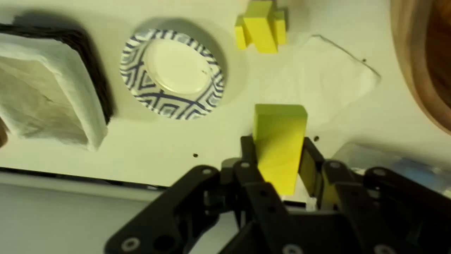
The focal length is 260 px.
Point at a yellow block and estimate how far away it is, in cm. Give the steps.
Location: (281, 137)
Endpoints: (255, 147), (301, 150)
Apparent span = √((301 - 255)² + (150 - 147)²) = 46 px
Real span ≈ 2.8 cm
Depth = focal length × real span / apparent span = 260 × 2.8 / 46 = 15.8 cm
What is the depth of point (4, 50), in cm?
30.9
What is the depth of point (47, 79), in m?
0.428
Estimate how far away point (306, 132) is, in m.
0.456
